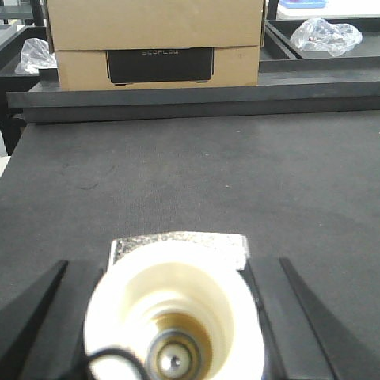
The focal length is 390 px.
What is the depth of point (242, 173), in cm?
76.5
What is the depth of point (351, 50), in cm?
161.7
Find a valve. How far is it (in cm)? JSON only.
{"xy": [177, 309], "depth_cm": 10.9}
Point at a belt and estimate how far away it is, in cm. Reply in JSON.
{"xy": [238, 174], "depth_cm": 76.2}
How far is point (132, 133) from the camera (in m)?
0.900
